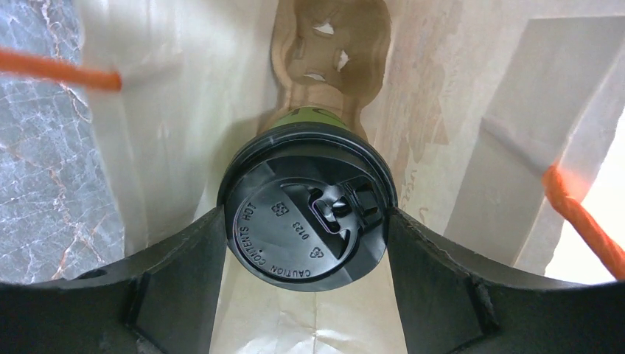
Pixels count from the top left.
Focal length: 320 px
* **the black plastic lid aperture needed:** 76 millimetres
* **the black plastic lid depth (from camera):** 137 millimetres
